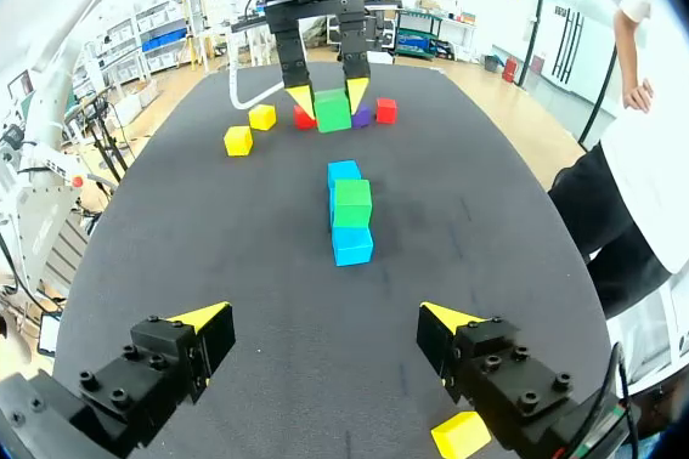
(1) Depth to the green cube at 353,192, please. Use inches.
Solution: ~8.2 in.
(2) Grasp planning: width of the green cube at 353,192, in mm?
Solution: ~29 mm.
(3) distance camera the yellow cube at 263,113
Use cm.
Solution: ~35.5 cm.
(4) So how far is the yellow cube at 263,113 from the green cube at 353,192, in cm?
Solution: ~23.6 cm.
